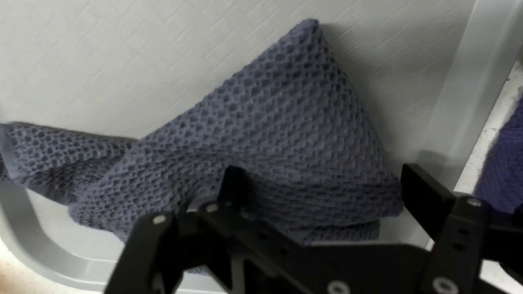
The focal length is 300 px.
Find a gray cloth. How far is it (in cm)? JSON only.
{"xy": [278, 125], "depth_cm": 13.4}
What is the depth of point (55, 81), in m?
0.175
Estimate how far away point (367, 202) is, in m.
0.146
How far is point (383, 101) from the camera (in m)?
0.173
